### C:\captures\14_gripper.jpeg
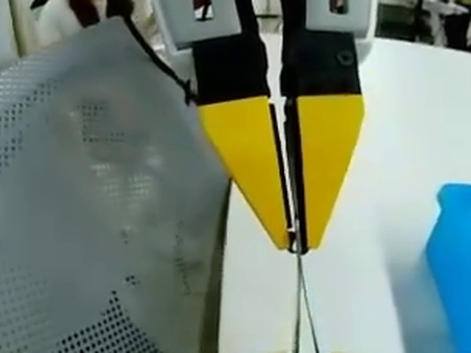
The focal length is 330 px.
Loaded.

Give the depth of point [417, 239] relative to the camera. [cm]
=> 20.2 cm
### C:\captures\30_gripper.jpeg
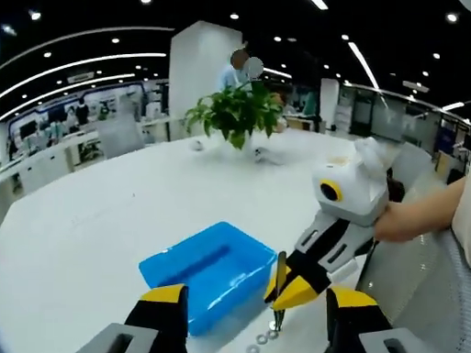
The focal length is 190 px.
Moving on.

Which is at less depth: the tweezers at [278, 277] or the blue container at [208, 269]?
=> the tweezers
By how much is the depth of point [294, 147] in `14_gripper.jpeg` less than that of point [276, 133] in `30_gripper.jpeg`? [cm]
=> 139.1 cm
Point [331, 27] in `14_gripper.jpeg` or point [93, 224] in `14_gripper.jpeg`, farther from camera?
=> point [93, 224] in `14_gripper.jpeg`
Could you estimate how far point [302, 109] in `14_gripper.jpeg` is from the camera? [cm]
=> 9.0 cm
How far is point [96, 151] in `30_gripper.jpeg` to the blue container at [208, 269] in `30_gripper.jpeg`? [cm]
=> 452.9 cm
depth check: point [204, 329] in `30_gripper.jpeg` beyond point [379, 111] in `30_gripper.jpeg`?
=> nope
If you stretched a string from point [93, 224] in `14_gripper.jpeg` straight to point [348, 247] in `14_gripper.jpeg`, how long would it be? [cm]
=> 16.2 cm
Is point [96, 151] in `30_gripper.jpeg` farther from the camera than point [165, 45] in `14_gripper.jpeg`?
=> yep
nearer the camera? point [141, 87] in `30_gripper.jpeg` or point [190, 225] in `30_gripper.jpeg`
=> point [190, 225] in `30_gripper.jpeg`
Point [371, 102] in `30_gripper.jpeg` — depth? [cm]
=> 372.7 cm
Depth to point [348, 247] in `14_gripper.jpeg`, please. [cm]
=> 20.5 cm
